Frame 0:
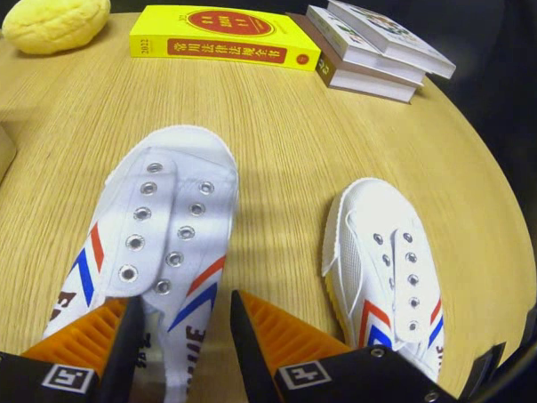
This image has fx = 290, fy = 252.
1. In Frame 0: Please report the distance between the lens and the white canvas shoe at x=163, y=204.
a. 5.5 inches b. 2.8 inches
a
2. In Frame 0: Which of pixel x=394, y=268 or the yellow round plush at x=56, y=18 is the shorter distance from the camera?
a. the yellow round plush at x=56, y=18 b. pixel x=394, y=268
b
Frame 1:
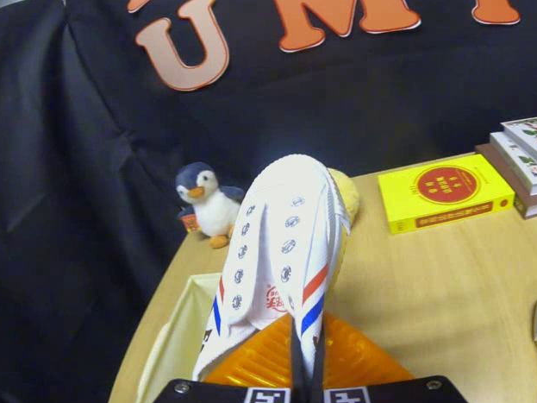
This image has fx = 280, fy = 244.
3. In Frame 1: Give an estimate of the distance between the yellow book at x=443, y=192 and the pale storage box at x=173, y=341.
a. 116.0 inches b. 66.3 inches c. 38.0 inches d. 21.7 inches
d
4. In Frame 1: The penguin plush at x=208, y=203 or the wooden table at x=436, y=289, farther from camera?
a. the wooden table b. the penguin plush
b
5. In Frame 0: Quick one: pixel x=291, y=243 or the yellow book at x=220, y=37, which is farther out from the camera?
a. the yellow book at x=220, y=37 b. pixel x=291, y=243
a
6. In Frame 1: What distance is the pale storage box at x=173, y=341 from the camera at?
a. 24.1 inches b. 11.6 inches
b
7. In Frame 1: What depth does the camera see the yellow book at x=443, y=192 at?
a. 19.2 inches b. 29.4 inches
a
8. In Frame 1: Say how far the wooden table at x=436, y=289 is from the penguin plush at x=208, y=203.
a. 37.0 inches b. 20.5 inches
b
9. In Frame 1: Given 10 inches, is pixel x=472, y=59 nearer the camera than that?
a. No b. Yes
a
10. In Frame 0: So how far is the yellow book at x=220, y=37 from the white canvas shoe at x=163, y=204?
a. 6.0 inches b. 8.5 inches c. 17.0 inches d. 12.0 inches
d
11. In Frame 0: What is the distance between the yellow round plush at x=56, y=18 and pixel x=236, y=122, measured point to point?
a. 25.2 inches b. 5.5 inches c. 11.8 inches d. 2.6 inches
c
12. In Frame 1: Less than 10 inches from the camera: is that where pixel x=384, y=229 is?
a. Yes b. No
b
